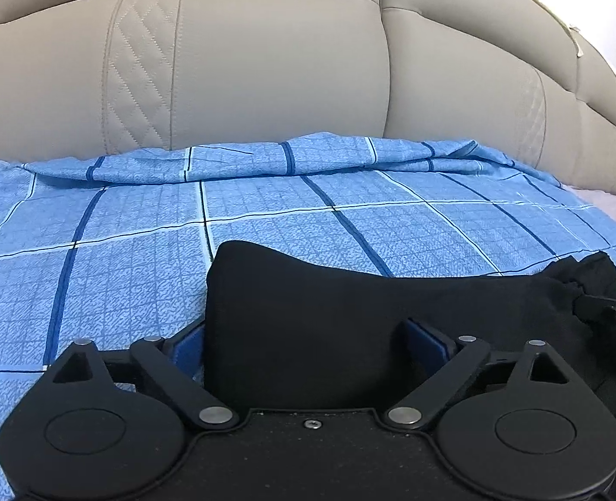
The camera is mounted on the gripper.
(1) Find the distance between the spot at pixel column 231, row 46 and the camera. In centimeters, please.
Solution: 31.8 centimeters
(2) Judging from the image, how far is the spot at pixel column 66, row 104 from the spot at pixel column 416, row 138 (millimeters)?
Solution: 490 millimeters
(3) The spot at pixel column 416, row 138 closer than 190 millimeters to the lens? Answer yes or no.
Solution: No
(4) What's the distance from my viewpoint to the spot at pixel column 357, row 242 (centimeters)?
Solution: 24.6 centimeters
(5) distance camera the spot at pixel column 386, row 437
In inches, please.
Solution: 2.1 inches
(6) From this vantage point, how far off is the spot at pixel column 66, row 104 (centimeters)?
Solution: 27.5 centimeters
